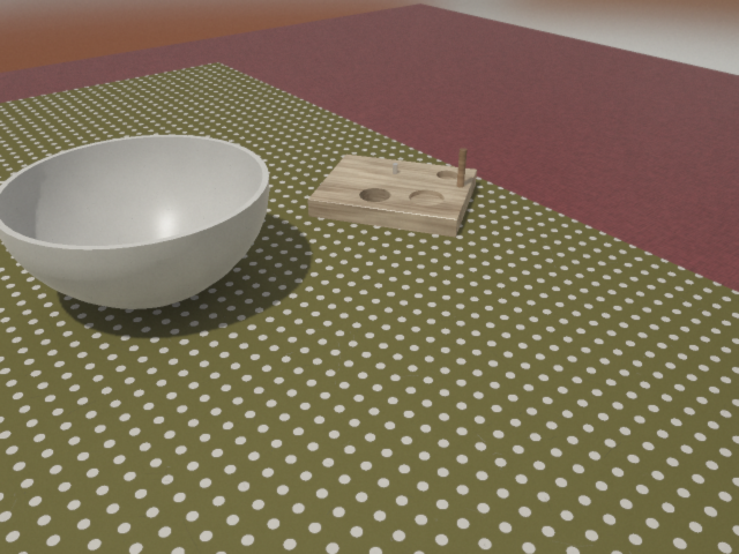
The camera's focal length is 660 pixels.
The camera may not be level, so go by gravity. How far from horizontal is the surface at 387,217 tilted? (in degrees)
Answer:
90
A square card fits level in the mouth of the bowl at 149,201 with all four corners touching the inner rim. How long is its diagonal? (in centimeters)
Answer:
20.3
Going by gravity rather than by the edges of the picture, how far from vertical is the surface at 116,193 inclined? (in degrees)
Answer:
31
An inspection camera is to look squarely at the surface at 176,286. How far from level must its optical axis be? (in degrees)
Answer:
32
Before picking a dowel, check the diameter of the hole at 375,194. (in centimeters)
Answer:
3.3
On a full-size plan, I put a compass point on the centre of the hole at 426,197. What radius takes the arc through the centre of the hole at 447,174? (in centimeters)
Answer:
6.3
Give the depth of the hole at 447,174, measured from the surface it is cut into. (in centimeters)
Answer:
0.8
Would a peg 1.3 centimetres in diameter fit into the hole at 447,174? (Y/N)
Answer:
Y.
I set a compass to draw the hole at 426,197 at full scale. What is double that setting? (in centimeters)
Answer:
3.6
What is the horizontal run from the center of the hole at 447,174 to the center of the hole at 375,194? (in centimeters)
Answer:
9.5
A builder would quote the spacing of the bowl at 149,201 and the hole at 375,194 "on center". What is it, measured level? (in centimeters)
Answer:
23.6
